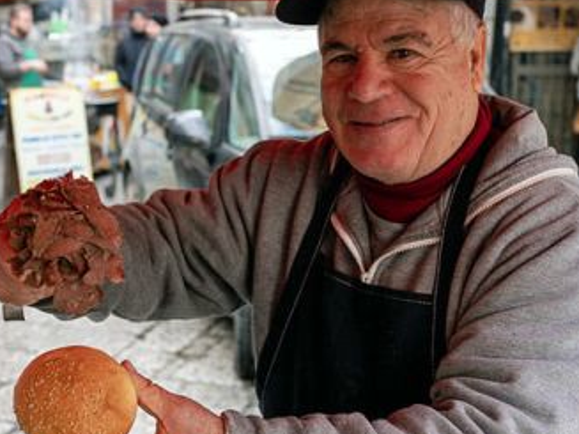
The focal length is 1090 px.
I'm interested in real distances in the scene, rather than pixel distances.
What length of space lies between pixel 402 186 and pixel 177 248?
0.50 m

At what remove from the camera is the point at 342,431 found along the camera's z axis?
147cm

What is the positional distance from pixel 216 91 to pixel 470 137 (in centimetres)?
540

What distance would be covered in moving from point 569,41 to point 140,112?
534 cm

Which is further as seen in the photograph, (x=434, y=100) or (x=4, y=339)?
(x=4, y=339)

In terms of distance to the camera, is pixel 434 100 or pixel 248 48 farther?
pixel 248 48

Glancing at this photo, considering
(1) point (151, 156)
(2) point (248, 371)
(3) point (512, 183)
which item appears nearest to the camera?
(3) point (512, 183)

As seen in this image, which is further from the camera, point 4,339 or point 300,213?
point 4,339

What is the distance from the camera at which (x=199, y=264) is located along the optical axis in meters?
2.22

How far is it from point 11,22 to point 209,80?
5.52 meters

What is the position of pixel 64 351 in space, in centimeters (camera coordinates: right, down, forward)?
(-35, 21, 169)

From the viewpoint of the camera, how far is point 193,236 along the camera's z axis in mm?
2200

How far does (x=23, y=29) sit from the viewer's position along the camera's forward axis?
12136 millimetres

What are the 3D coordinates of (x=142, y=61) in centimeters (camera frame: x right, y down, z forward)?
(-131, -138, 975)

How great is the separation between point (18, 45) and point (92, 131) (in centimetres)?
160

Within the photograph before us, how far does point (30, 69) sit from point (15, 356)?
213 inches

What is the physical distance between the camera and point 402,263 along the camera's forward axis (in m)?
1.94

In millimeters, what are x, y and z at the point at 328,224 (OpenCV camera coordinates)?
(73, 14, 2067)

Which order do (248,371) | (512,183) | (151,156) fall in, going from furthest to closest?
(151,156)
(248,371)
(512,183)

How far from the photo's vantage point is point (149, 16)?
1353cm

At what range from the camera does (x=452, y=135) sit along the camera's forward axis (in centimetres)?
192

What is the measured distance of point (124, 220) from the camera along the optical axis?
217 cm

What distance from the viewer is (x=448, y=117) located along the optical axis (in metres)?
1.90
